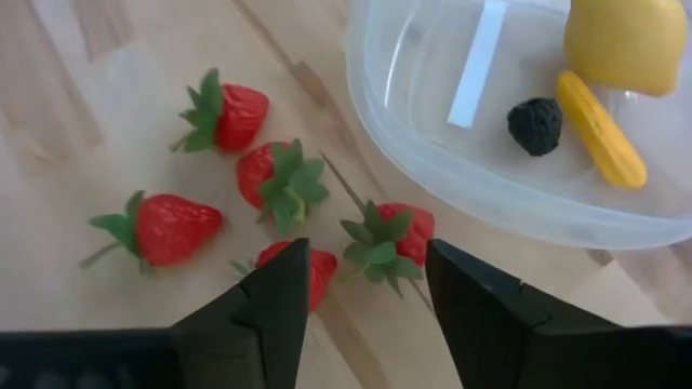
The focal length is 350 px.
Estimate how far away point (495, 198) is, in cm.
13.4
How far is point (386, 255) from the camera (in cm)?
13.8
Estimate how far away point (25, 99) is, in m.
0.186
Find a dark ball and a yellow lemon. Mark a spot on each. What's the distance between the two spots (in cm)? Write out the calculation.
Dark ball: pixel (535, 124), depth: about 16.1 cm
Yellow lemon: pixel (627, 42), depth: about 15.5 cm
Difference in the image plane: about 5.2 cm
Depth difference = 16.1 - 15.5 = 0.6 cm
Total distance = sqrt(difference in the image plane^2 + depth difference^2) = sqrt(5.2^2 + 0.6^2) = 5.2 cm
